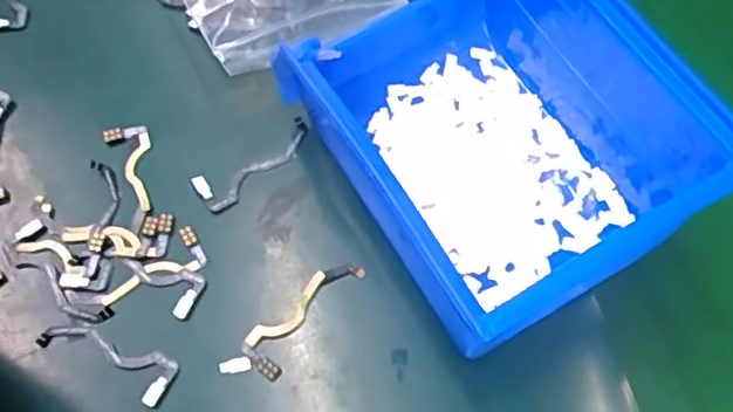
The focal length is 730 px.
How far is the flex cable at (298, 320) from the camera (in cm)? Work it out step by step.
Endpoints: (220, 371), (364, 270)
Real size: about 6.6 cm
Apparent size = sqrt((364 - 220)^2 + (371 - 270)^2) = 176 px
Depth = focal length * real size / apparent size = 730 * 6.6 / 176 = 27.4 cm
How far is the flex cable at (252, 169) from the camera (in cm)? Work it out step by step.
Endpoints: (196, 193), (308, 128)
Real size: about 5.3 cm
Apparent size = sqrt((308 - 196)^2 + (193 - 128)^2) = 129 px
Depth = focal length * real size / apparent size = 730 * 5.3 / 129 = 30.0 cm
